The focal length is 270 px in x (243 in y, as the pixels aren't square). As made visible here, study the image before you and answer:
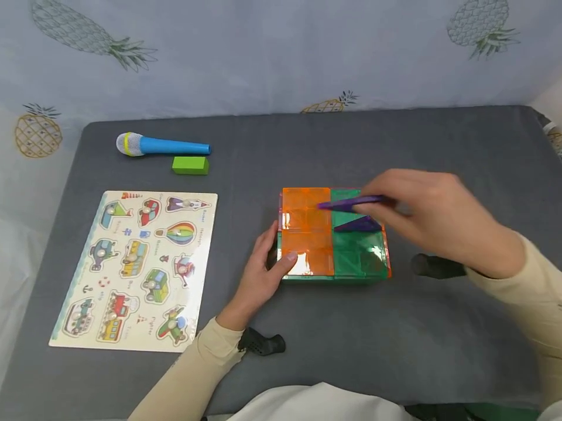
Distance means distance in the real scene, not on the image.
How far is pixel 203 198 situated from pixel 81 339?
1.017 ft

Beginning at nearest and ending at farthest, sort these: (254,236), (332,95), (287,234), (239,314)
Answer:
(239,314) < (287,234) < (254,236) < (332,95)

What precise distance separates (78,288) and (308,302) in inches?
15.16

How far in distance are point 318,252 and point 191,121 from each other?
43.8cm

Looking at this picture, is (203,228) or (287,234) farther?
(203,228)

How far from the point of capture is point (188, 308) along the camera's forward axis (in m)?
0.442

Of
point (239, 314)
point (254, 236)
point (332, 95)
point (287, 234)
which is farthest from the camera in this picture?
point (332, 95)

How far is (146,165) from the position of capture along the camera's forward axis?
0.554m

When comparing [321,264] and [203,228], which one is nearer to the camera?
[321,264]

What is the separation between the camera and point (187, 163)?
524 millimetres

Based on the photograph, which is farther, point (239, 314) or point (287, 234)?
point (287, 234)

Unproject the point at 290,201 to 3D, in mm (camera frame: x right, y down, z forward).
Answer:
(16, -16, 423)

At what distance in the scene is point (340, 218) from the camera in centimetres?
41.3

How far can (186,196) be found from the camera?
0.523 m

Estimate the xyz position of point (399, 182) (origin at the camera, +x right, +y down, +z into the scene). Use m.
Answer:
(0.106, -0.027, 0.236)

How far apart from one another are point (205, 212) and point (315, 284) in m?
0.249

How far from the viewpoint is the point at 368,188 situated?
0.867 ft

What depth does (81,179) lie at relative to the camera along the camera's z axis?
545 millimetres

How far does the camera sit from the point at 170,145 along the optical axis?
0.544 m

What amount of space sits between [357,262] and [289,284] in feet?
0.399

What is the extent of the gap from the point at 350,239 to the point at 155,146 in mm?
424

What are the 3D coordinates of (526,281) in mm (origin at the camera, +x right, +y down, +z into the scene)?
(210, 67, 226)

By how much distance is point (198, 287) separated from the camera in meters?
0.457
